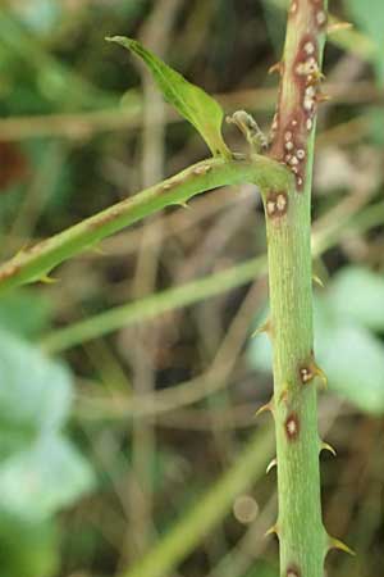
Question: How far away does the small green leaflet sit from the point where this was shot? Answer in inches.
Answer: The distance from the camera to the small green leaflet comes out to 10.0 inches.

